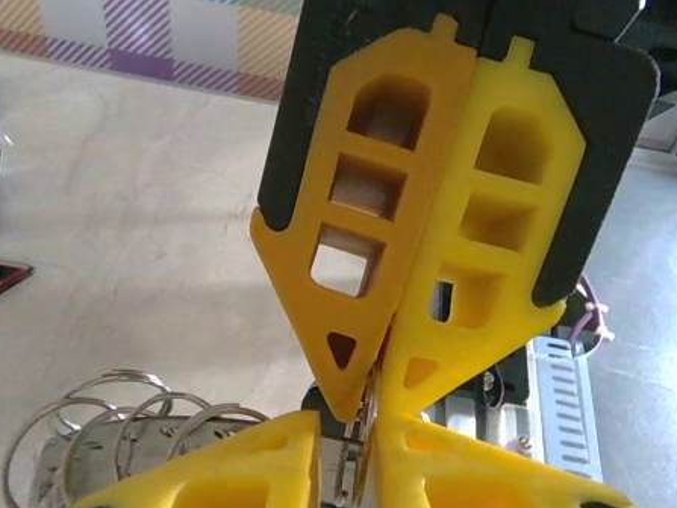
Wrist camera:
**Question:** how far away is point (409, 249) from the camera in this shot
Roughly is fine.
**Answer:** About 89mm

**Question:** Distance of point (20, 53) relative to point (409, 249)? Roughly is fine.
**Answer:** About 880mm

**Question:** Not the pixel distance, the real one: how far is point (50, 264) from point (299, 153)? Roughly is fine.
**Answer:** About 468mm

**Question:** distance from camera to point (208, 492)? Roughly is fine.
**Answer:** About 74mm

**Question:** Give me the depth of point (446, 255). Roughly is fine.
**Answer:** About 90mm

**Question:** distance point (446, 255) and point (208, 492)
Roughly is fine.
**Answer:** About 46mm

